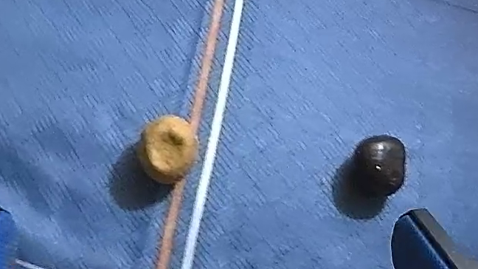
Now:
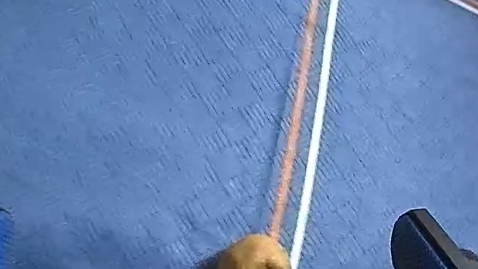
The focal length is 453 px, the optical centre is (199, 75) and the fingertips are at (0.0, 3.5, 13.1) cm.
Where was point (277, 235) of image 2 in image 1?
[196, 123]
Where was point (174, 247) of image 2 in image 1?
[107, 133]
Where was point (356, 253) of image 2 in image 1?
[273, 138]
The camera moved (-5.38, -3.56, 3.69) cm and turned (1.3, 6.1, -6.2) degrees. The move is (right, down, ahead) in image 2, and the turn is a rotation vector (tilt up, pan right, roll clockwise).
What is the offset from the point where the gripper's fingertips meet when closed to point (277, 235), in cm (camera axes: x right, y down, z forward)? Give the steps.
Match in image 1: (196, 123)
Lens distortion: significant, but it mostly cancels in the depth
With the camera's turn undone = (196, 123) rotated by (-1.3, -6.1, 6.2) degrees = (142, 131)
Parallax in x = 142 − 277 = -135 px
Pixels from centre = 142 − 199 = -57 px
Depth = (focal length × move right − pixels from centre × move ahead) ÷ parallax = (453 × (-5.38) − (-57) × 3.69) ÷ (-135) = (-2437.14 − (-210.33)) ÷ (-135) = -2226.81 ÷ (-135) = 16.5 cm
Right of the camera ≈ 3.0 cm
Down from the camera ≈ 6.2 cm
From the fingertips = (right, down, depth) − fingertips = (3.0, 6.2, 16.5) − (0.0, 3.5, 13.1) = (3.0, 2.7, 3.4) cm
Would the fingertips close on that exact spot? no
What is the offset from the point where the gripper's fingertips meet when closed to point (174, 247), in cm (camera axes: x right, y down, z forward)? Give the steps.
Match in image 1: (107, 133)
Lens distortion: small
With the camera's turn undone = (107, 133) rotated by (-1.3, -6.1, 6.2) degrees = (49, 132)
Parallax in x = 49 − 174 = -125 px
Pixels from centre = 49 − 199 = -150 px
Depth = (focal length × move right − pixels from centre × move ahead) ÷ parallax = (453 × (-5.38) − (-150) × 3.69) ÷ (-125) = (-2437.14 − (-553.5)) ÷ (-125) = -1883.64 ÷ (-125) = 15.1 cm
Right of the camera ≈ -0.9 cm
Down from the camera ≈ 6.0 cm
From the fingertips = (right, down, depth) − fingertips = (-0.9, 6.0, 15.1) − (0.0, 3.5, 13.1) = (-0.9, 2.5, 2.0) cm
Would the fingertips close on that exact spot? no
